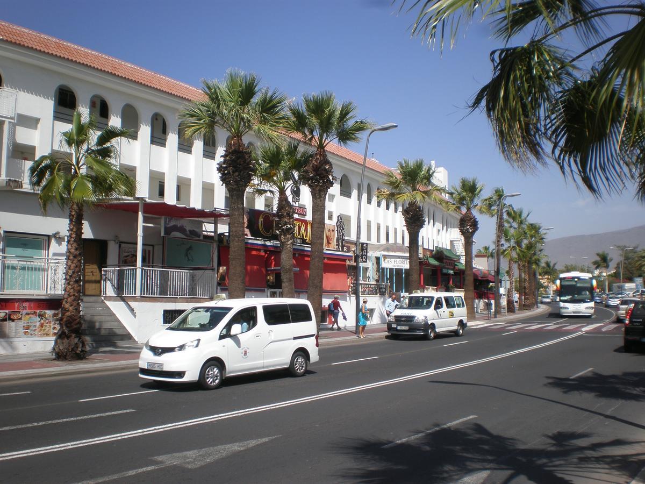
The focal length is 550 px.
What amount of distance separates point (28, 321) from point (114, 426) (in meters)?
11.3

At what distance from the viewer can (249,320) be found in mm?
12648

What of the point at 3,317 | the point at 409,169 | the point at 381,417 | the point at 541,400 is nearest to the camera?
the point at 381,417

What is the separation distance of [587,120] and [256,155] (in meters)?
21.8

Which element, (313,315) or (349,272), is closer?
(313,315)

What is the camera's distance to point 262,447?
7.20 metres

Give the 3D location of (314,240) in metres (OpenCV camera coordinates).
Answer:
(-0.35, -0.08, 24.83)

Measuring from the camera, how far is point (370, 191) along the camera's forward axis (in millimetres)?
42812

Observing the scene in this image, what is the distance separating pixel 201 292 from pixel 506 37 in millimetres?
20237

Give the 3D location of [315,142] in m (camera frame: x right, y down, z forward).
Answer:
(-0.33, -4.47, 24.95)

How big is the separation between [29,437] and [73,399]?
10.2 feet

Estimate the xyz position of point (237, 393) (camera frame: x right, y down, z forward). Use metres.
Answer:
(-1.74, 3.08, 11.29)

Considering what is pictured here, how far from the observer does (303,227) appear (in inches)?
1208

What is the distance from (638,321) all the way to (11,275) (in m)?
20.9

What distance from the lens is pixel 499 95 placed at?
4.77m

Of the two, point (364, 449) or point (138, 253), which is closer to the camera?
point (364, 449)

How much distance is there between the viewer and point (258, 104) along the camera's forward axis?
2152 centimetres

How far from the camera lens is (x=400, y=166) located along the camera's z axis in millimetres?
33938

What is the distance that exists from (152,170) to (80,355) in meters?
11.7

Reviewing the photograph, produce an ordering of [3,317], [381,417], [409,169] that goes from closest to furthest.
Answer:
[381,417] < [3,317] < [409,169]

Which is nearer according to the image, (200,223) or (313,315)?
(313,315)

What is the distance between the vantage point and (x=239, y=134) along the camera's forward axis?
2152cm

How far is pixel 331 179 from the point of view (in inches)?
1068
